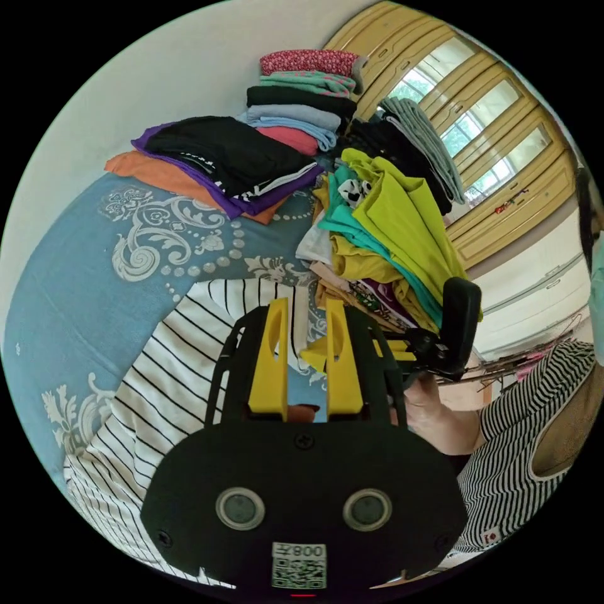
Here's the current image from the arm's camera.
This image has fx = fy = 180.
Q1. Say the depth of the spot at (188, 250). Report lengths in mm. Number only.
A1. 329

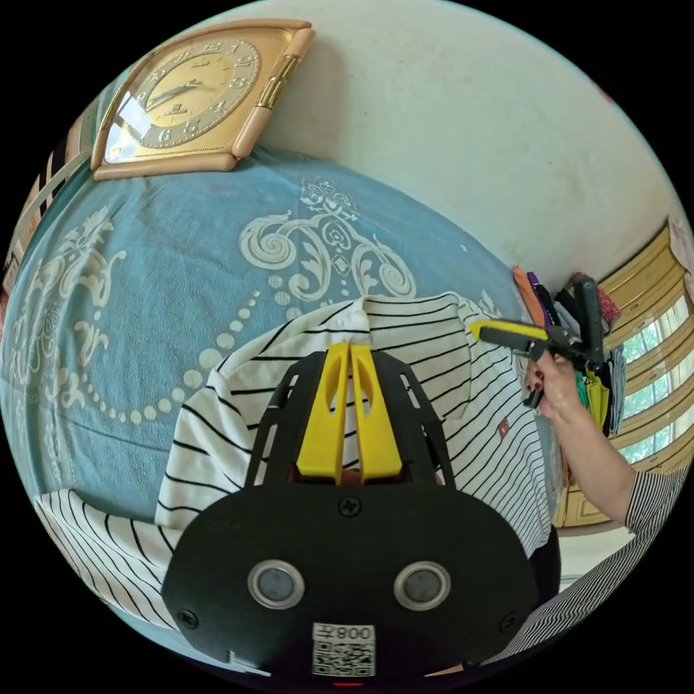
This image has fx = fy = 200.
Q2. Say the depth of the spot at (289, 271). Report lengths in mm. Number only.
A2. 290

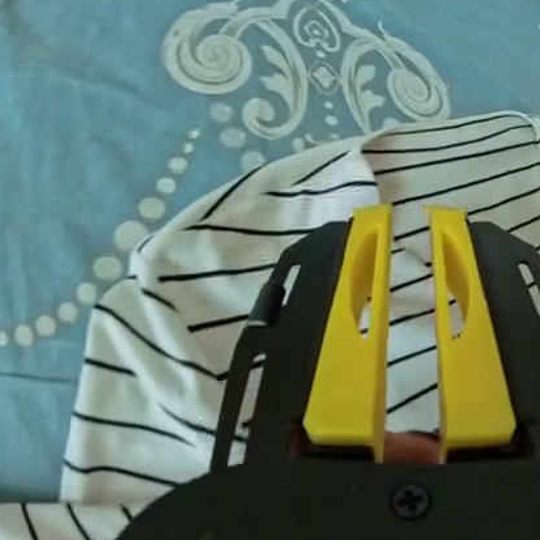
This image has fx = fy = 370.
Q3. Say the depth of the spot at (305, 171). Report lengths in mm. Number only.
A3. 320

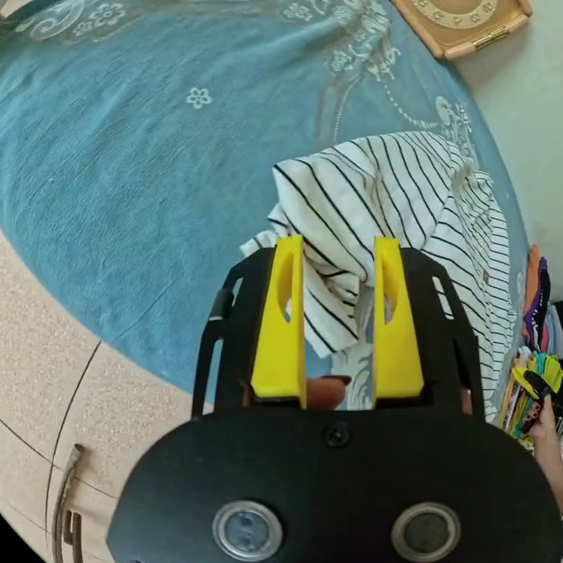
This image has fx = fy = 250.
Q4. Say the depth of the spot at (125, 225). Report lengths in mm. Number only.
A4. 209

